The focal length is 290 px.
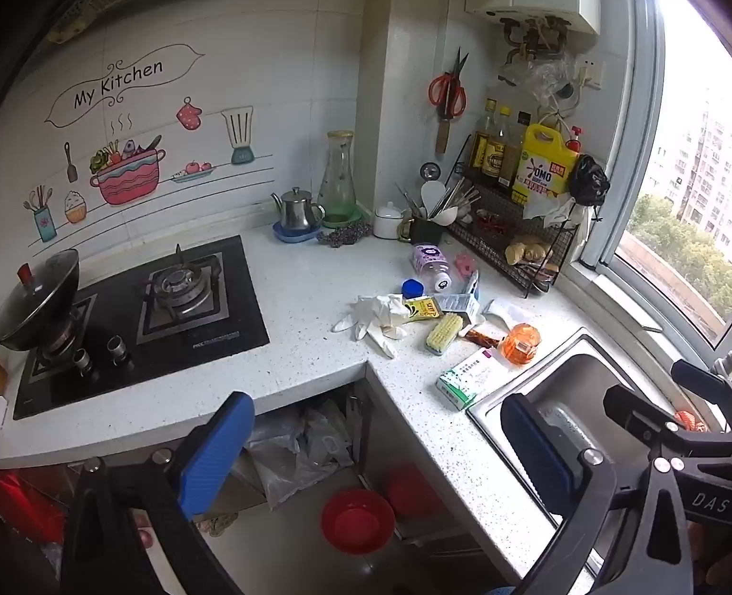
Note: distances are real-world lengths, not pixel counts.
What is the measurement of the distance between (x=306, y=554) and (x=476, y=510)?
2.771 ft

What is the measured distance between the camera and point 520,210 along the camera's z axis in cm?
69.7

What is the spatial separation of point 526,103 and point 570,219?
0.320 metres

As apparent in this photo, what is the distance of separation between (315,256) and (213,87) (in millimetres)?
522

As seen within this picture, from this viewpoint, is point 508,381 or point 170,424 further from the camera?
point 508,381

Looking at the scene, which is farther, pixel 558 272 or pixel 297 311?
pixel 558 272

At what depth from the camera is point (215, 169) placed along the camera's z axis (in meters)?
0.641

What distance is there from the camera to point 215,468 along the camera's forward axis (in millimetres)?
72

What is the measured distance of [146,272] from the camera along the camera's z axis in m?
0.593

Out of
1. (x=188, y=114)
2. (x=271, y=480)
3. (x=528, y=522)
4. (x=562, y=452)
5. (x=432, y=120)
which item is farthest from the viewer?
(x=271, y=480)

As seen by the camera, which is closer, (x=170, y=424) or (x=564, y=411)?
(x=170, y=424)

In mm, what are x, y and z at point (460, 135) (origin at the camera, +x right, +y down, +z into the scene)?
(263, -461, 703)

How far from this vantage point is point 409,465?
466 mm

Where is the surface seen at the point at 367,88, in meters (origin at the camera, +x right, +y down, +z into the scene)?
(0.001, -0.547, 0.620)

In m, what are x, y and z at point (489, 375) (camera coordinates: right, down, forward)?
(0.198, 0.124, 0.429)

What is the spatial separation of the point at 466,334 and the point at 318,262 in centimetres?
36.0

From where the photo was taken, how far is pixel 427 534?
500 mm

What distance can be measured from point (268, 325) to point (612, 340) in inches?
30.58

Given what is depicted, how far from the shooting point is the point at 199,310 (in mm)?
505

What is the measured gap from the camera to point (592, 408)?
1.411ft

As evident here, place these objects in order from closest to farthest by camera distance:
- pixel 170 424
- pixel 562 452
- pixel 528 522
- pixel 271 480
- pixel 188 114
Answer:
pixel 562 452 → pixel 528 522 → pixel 170 424 → pixel 188 114 → pixel 271 480

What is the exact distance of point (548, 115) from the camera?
486 mm

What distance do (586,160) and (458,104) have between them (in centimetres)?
36.5
